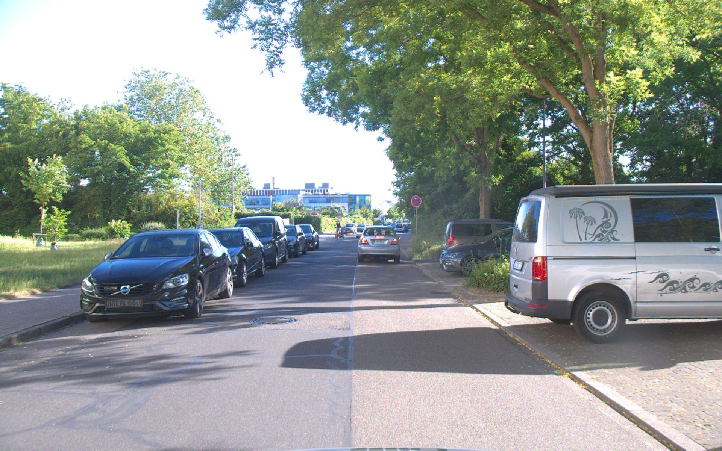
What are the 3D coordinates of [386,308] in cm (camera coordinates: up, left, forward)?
(-153, -36, 1130)

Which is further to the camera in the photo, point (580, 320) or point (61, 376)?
point (580, 320)

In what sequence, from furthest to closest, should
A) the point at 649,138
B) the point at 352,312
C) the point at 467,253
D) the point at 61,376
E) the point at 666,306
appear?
the point at 649,138 > the point at 467,253 > the point at 352,312 > the point at 666,306 > the point at 61,376

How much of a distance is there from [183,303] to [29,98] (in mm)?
52556

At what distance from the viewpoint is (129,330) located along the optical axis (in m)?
9.16

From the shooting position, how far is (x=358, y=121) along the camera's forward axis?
94.4ft

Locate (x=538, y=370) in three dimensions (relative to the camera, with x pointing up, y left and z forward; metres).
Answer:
(-1.51, -1.83, 6.48)

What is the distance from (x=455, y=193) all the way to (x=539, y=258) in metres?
33.2

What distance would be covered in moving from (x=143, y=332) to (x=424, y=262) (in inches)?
647

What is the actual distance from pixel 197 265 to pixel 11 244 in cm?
2331

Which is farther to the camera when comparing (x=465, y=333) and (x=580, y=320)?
(x=465, y=333)

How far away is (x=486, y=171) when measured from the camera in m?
26.7

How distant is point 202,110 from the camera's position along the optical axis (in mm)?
59395

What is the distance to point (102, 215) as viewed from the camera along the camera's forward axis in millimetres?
51591

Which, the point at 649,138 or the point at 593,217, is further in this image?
the point at 649,138

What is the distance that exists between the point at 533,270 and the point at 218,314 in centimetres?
542

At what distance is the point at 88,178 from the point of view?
50641 mm

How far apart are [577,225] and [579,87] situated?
27.8 feet

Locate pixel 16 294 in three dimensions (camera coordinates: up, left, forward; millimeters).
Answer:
(-1378, 7019, 12152)

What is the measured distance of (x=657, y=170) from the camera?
41738mm

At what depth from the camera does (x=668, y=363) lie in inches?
267

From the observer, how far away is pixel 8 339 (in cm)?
818

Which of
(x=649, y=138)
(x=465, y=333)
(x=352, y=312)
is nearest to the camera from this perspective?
(x=465, y=333)
